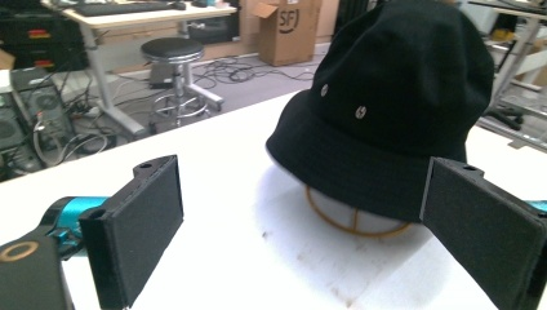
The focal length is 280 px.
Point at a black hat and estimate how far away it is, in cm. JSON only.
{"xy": [386, 113], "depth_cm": 25.3}
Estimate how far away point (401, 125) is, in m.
0.255
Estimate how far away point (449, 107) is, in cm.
24.3
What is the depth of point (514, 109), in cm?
211.2
